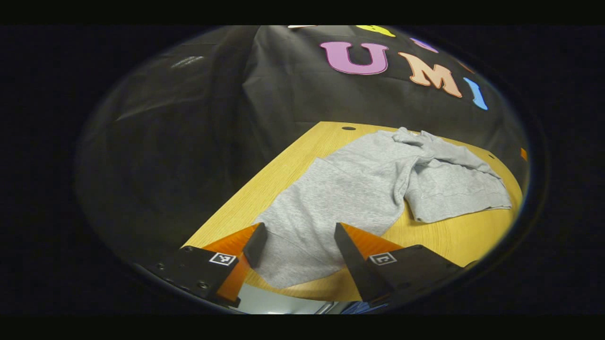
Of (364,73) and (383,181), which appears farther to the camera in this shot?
(364,73)

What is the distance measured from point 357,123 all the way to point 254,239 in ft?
2.450

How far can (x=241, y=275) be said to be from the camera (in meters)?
0.069

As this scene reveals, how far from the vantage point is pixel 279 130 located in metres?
0.778

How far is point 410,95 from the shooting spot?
1.729 feet

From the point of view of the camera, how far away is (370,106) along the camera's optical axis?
26.26 inches

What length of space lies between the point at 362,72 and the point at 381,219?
0.765 meters

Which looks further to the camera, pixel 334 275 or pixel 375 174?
pixel 375 174

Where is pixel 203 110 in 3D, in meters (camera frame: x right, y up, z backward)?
(-0.378, 0.274, -0.427)

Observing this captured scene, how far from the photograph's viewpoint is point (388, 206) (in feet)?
0.624

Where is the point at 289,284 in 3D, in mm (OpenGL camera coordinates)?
(-14, -121, -110)

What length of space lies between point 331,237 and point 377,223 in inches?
2.52

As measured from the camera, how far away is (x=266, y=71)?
0.579 meters

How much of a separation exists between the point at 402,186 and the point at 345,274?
0.571 feet

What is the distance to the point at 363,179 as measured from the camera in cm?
24.2

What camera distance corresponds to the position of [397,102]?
1.953 ft

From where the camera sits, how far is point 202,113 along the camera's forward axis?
0.425 m

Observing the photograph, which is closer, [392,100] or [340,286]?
[340,286]

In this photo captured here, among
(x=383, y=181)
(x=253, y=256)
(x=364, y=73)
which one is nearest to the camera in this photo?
(x=253, y=256)

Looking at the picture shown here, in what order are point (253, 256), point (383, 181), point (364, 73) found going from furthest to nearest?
1. point (364, 73)
2. point (383, 181)
3. point (253, 256)

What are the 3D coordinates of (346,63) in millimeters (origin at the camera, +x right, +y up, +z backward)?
(208, 613, -522)

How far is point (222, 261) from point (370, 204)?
19.5 centimetres

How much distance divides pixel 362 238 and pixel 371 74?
2.696 feet
